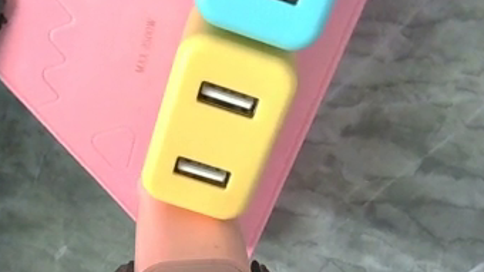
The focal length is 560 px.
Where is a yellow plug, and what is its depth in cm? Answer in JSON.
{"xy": [229, 90], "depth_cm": 11.8}
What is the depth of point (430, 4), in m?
0.163
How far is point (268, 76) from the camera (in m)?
0.112
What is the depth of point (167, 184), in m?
0.129
